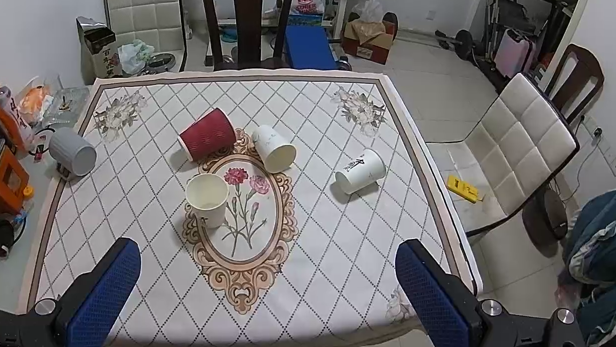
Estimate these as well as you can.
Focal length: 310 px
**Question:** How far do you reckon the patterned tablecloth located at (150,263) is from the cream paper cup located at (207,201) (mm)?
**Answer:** around 161 mm

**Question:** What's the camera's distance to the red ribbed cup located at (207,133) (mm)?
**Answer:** around 622 mm

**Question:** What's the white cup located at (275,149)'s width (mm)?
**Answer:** around 64 mm

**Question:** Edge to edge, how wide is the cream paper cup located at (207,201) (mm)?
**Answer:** around 70 mm

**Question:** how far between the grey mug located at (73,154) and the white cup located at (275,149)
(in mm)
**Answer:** around 429 mm

